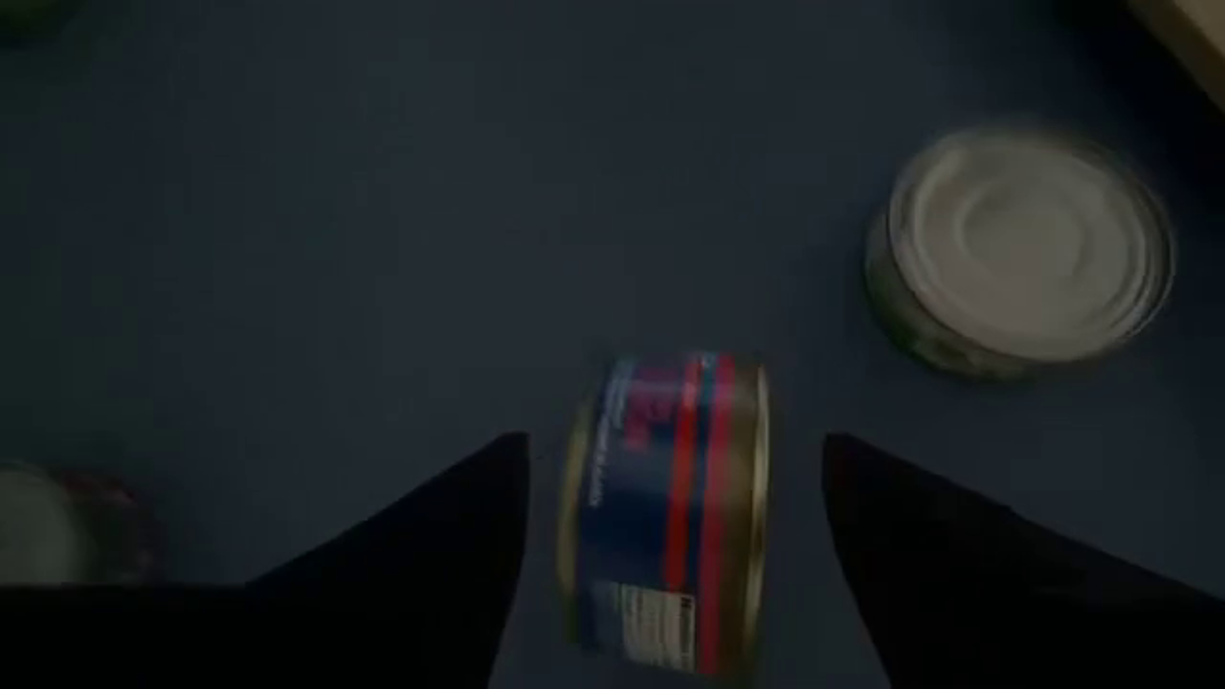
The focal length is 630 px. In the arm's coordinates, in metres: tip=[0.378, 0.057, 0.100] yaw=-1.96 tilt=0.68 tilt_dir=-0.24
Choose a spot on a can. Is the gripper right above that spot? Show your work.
Can: pixel (661, 533)
Spot straight below the gripper: (681, 469)
Error right in the image: about -0.005 m
Error up in the image: about -0.013 m
Image right, in the arm's axes = (cos(yaw), sin(yaw)) = (cos(-1.96), sin(-1.96)) = (-0.379, -0.925)
Image up, in the arm's axes = (-sin(yaw), cos(yaw)) = (0.925, -0.379)
Move = error right * image right + error up * image up = -0.005 * (-0.379, -0.925) + (-0.013) * (0.925, -0.379) = (-0.010, 0.010) m
Target = tip + move = (0.378, 0.057) + (-0.010, 0.010) = (0.368, 0.067) m
Distance to move = sqrt((-0.010)^2 + 0.010^2) = 0.014 m
Lined up (within 0.02 m)? 0.014 < 0.02, so yes
